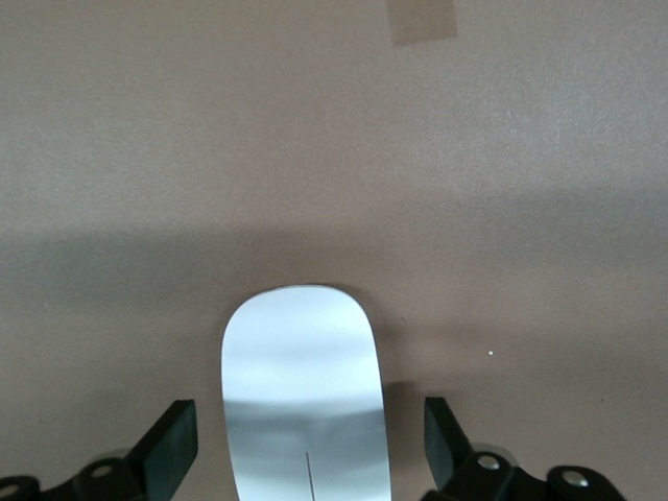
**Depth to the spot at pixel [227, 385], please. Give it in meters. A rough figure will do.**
approx. 0.15 meters

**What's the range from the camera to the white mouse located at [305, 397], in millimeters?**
approx. 151 millimeters

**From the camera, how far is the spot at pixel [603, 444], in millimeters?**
approx. 165 millimeters

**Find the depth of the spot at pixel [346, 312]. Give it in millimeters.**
approx. 148 millimeters

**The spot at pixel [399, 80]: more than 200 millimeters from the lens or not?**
no

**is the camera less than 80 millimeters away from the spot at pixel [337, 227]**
no

